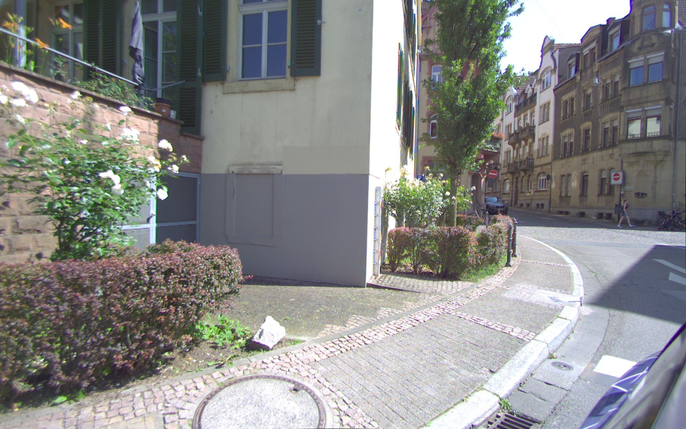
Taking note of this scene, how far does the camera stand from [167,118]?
5.38m

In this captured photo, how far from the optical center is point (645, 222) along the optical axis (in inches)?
913

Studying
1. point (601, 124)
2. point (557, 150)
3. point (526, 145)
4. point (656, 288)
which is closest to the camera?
point (656, 288)

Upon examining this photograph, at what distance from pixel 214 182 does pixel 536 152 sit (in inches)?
1605

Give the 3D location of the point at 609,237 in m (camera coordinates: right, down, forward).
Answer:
(11.76, 1.13, 15.40)

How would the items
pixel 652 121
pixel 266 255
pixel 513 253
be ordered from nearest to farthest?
1. pixel 266 255
2. pixel 513 253
3. pixel 652 121

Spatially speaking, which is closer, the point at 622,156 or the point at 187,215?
the point at 187,215

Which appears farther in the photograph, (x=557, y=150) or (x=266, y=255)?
(x=557, y=150)

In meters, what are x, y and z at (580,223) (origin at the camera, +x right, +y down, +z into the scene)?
(15.40, 0.81, 22.54)

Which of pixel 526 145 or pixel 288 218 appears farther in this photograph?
pixel 526 145

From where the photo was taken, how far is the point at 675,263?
30.2ft

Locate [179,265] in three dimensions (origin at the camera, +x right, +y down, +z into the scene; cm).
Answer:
(-278, 93, 619)

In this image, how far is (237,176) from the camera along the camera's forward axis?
240 inches

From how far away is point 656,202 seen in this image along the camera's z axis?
22949 millimetres

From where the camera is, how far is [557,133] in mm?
34134

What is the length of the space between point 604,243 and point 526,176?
3047 cm

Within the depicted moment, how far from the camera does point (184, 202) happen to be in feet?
20.5

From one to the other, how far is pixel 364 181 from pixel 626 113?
2688 cm

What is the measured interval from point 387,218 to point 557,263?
418 centimetres

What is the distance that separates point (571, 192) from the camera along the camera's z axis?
105ft

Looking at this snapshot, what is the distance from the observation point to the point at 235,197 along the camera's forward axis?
6.09 metres

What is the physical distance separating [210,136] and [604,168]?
1222 inches

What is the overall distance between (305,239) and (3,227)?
3.60 meters
